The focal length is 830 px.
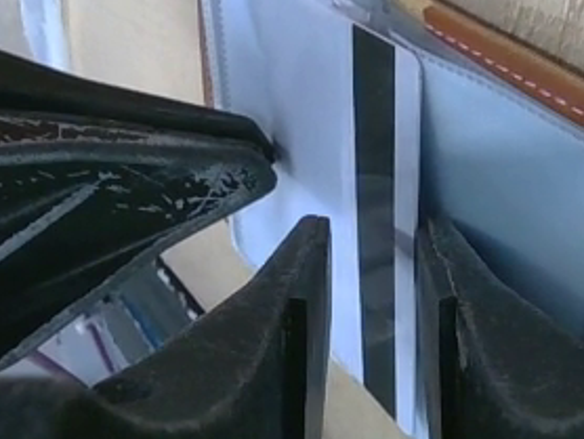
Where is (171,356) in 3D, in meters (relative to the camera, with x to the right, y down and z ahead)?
(-0.012, 0.014, 0.087)

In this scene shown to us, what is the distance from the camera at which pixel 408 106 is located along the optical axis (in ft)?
0.444

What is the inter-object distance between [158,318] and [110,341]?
162 millimetres

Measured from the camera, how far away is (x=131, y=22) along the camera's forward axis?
12.23 inches

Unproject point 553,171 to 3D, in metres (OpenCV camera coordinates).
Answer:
(0.036, -0.007, 0.112)

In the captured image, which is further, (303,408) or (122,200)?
(122,200)

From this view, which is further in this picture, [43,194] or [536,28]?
[43,194]

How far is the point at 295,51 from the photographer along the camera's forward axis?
16.3 cm

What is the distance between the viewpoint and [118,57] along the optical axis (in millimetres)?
347

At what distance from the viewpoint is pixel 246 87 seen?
0.626 feet

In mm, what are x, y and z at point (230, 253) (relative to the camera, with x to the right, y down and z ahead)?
(-21, 11, 298)

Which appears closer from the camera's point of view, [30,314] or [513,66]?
[513,66]

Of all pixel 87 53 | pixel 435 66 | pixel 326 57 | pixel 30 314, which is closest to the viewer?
pixel 435 66

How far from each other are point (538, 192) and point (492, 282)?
0.018m

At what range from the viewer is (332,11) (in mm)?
146

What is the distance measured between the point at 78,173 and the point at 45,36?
0.317 meters

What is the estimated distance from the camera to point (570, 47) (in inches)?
4.35

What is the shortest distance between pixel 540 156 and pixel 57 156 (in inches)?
3.56

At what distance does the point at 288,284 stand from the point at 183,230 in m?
0.078

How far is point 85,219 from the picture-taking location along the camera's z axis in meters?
0.174

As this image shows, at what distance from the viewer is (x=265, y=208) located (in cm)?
20.4

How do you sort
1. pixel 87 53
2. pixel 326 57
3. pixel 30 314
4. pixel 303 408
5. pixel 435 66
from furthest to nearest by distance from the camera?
pixel 87 53 → pixel 30 314 → pixel 326 57 → pixel 435 66 → pixel 303 408
